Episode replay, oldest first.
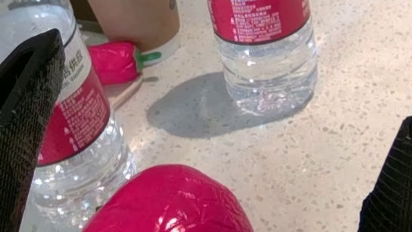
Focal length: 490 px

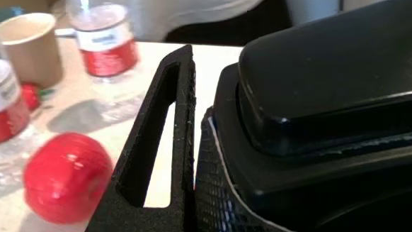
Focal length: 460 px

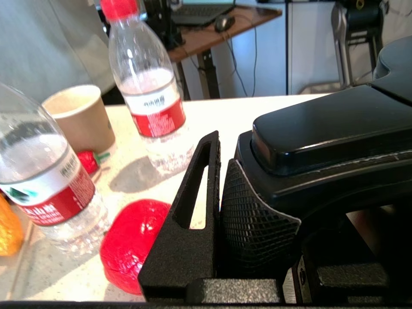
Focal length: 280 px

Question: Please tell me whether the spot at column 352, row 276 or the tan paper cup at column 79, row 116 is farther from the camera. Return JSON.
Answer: {"value": "tan paper cup at column 79, row 116"}

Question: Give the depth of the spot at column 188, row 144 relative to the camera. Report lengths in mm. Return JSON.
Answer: {"value_mm": 369}

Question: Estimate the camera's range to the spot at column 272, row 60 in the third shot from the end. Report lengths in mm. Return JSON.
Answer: {"value_mm": 305}

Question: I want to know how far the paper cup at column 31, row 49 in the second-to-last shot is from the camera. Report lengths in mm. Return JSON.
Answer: {"value_mm": 545}

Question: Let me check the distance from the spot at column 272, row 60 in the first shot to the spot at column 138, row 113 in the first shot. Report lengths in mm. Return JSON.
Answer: {"value_mm": 114}

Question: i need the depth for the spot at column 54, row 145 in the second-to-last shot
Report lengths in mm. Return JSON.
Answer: {"value_mm": 401}

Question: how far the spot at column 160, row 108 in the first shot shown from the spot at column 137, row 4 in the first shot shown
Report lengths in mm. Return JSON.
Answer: {"value_mm": 80}

